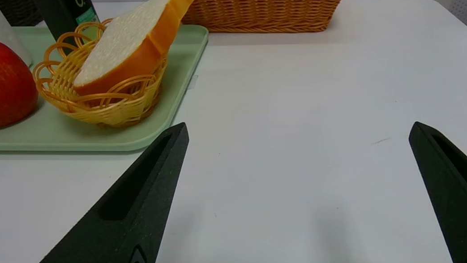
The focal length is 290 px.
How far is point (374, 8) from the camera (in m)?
0.53
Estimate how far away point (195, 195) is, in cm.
21.9
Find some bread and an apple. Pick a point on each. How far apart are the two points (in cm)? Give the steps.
Bread: pixel (138, 37), depth ≈ 24.9 cm
Apple: pixel (10, 93), depth ≈ 27.0 cm
Difference across the image ≈ 13.6 cm
Depth difference = 27.0 − 24.9 = 2.1 cm
Straight-line distance = √(difference across the image² + depth difference²) = √(13.6² + 2.1²) = 13.8 cm
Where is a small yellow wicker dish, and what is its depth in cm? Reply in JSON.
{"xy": [118, 108], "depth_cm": 24.5}
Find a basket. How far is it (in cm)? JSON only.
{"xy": [237, 6], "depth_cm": 41.1}
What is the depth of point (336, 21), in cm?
48.2
